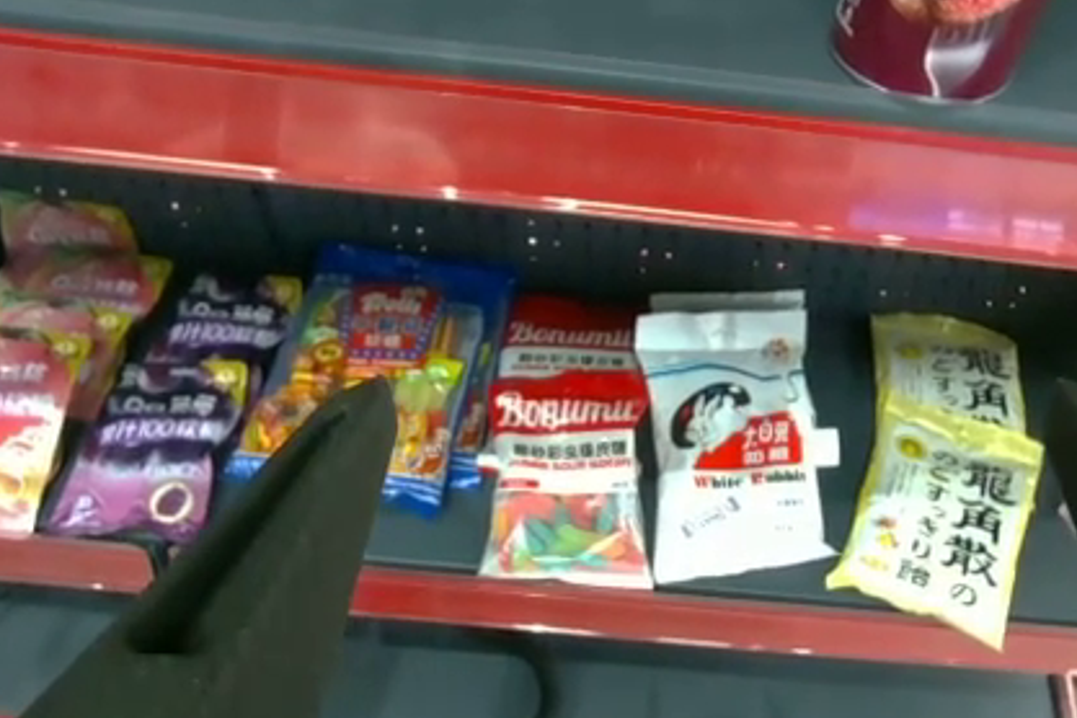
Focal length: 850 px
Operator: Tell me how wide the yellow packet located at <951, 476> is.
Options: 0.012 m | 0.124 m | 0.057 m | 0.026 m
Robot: 0.124 m
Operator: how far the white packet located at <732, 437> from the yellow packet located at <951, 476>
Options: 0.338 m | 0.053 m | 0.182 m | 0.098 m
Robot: 0.182 m
